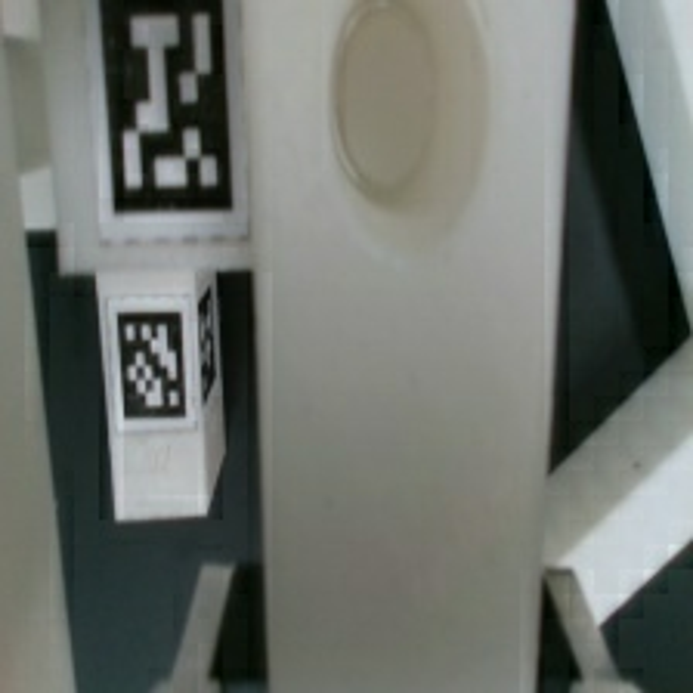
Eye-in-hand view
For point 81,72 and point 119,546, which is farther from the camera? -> point 119,546
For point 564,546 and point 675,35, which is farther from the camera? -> point 564,546
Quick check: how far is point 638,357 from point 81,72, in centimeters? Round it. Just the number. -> 19
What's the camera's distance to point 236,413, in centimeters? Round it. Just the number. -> 19
